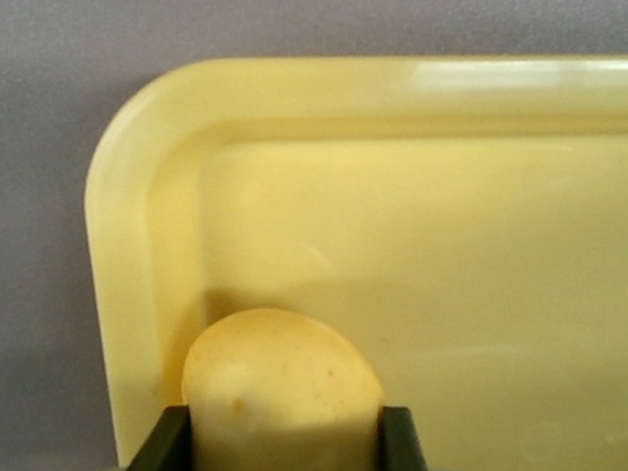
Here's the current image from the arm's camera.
Question: I want to know how far the potato at pixel x=280, y=394 is from the camera. Give it in mm. Roughly is fine. Number only.
Answer: 139

Question: From the potato at pixel x=280, y=394, how far is pixel x=496, y=309? Give it in mm. Roughly is fine. Number only.
Answer: 89

Question: What is the distance between the camera and pixel x=161, y=107? Give it in mm. Roughly is fine. Number only.
Answer: 157

Question: Which object lies further away from the lens, pixel x=279, y=71 or pixel x=496, y=309?
Answer: pixel x=496, y=309

Question: I need to know which of pixel x=512, y=227 and pixel x=291, y=441 is farther from the camera.
Answer: pixel x=512, y=227

Question: At what distance from the camera does pixel x=498, y=112 appear? Give it in mm. Roughly is fine. Number only.
Answer: 175

